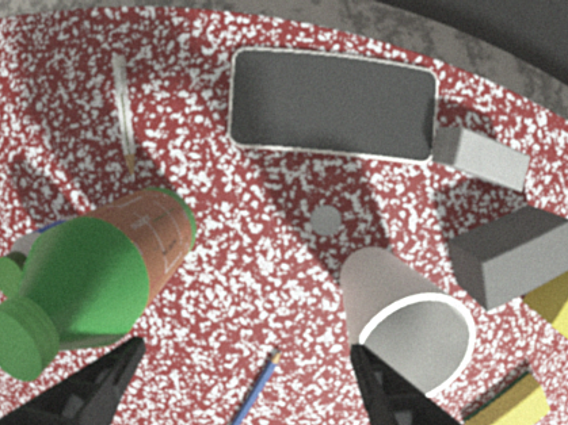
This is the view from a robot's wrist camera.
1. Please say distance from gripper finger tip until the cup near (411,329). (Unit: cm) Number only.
12.3
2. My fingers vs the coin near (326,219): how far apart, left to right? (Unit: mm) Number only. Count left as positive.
-51
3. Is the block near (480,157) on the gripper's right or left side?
right
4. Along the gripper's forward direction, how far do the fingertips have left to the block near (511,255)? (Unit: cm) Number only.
5.2
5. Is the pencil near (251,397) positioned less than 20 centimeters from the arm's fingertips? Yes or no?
Yes.
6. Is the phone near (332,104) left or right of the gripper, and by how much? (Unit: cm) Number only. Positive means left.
-5.3
